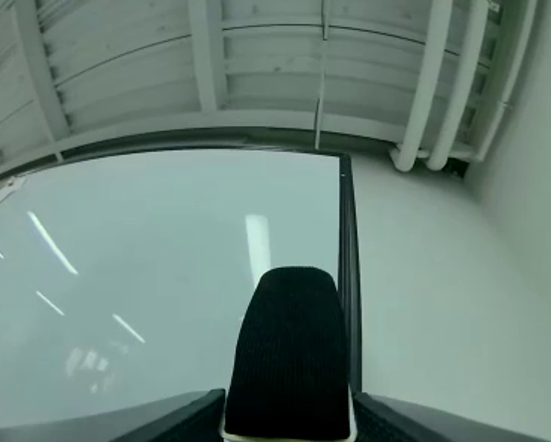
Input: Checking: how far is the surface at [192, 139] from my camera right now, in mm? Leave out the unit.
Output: 1595
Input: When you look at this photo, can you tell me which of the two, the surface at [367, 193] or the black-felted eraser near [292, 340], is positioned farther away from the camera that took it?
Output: surface at [367, 193]
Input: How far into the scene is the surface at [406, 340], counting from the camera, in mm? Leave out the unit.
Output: 446
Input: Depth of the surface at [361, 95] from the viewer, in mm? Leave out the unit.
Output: 1344
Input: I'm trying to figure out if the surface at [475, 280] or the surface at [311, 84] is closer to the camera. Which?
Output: surface at [475, 280]
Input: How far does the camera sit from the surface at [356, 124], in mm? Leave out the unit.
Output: 1275
